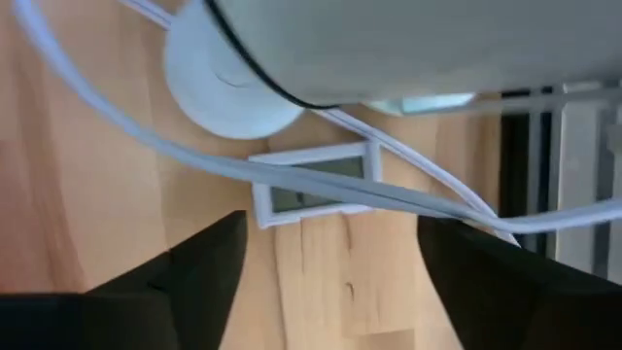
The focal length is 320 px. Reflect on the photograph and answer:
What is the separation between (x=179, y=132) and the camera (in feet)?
0.502

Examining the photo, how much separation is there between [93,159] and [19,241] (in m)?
0.052

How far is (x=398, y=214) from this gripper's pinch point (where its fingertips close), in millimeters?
77

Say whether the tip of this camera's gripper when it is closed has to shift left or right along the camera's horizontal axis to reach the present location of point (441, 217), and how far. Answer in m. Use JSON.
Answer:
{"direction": "right", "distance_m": 0.029}

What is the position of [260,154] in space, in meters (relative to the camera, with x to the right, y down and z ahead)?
(-0.024, -0.009, 0.157)

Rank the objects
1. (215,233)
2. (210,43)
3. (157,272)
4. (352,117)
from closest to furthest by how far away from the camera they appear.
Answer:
(157,272) → (215,233) → (210,43) → (352,117)

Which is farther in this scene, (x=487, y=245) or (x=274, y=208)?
(x=274, y=208)

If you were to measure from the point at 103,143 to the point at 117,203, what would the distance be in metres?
0.030

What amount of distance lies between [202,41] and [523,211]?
182 millimetres

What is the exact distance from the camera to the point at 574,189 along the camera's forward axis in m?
0.170

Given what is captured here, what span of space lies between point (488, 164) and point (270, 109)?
0.125 meters

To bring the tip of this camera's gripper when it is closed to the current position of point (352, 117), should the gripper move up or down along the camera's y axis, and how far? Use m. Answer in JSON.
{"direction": "up", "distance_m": 0.046}

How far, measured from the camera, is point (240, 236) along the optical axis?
0.097 metres

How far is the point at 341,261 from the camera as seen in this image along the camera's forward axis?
0.174 meters

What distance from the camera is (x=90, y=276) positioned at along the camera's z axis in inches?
6.11

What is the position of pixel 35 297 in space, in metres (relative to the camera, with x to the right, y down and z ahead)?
(-0.031, 0.014, 0.035)

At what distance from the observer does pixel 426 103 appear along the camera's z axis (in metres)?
0.157

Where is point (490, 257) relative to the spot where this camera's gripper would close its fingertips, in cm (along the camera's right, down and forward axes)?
(3.0, 0.1, -3.8)

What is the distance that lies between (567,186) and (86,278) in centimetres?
25.4

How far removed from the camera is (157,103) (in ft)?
0.492

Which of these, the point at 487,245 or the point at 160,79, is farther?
the point at 160,79

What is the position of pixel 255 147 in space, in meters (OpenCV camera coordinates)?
(-0.027, -0.012, 0.159)

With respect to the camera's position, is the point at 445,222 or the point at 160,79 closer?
the point at 445,222

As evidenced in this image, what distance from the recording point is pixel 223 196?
16.0 cm

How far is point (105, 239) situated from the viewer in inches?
6.07

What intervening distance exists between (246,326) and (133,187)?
93 mm

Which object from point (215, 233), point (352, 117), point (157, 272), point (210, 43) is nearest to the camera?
point (157, 272)
